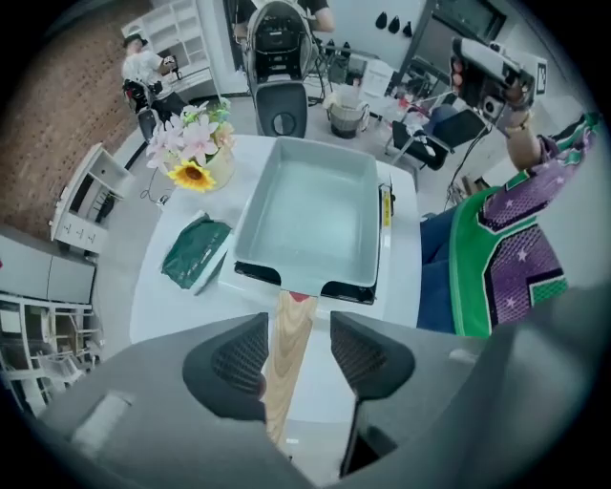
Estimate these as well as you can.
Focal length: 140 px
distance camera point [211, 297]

Somewhere near 262 millimeters.

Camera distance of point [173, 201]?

292 millimeters.

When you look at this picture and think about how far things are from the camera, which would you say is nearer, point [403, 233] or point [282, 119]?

Point [403, 233] is nearer the lens.

